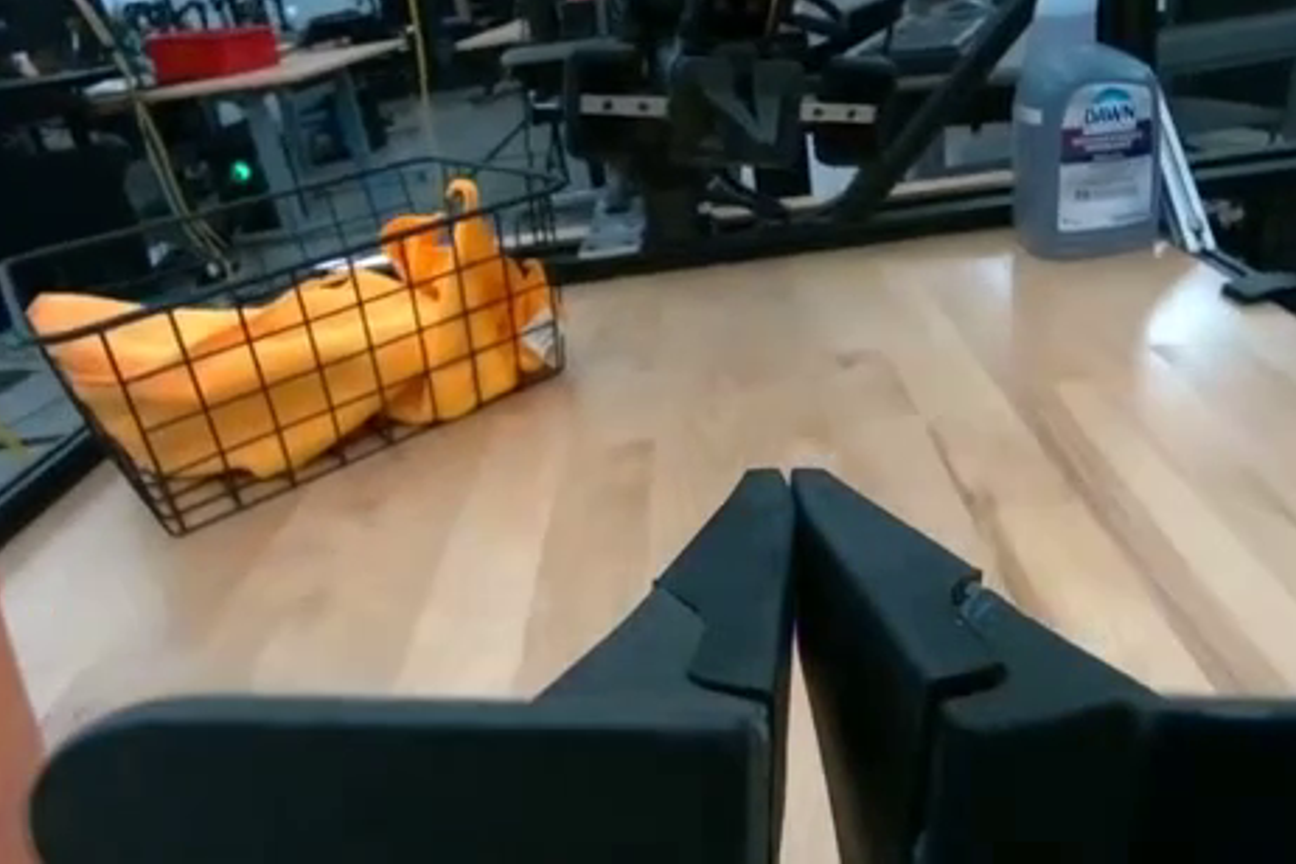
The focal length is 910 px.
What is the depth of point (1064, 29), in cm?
64.1
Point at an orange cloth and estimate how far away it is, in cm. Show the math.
Pixel: (354, 346)
Endpoints: (111, 435), (542, 275)
Apparent span = sqrt((542 - 111)^2 + (435 - 275)^2) = 460 px
True span: about 24.7 cm
Depth = focal length * true span / apparent span = 910 * 24.7 / 460 = 48.9 cm
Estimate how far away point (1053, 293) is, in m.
0.624
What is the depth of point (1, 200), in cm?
368.1
